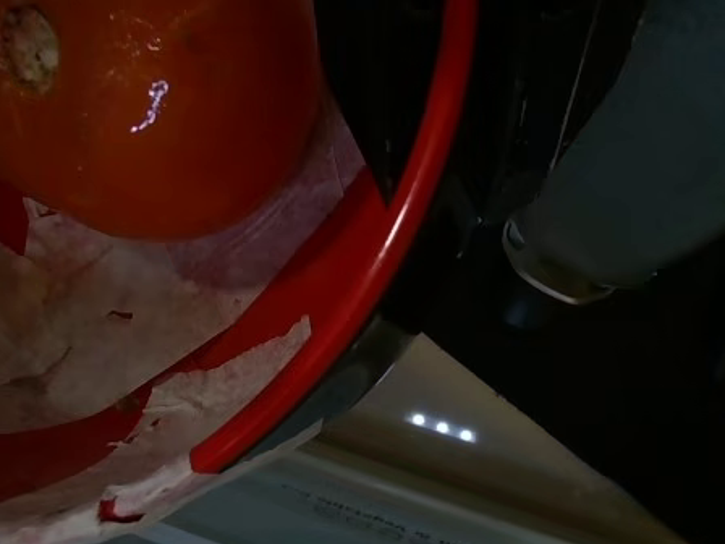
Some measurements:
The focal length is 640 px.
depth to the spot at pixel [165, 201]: 104 mm
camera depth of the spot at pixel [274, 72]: 99 mm
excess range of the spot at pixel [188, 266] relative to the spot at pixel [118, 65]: 40 mm
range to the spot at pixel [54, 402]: 128 mm
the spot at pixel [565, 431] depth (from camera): 558 mm
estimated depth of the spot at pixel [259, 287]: 128 mm
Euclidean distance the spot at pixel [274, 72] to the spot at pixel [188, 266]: 51 mm
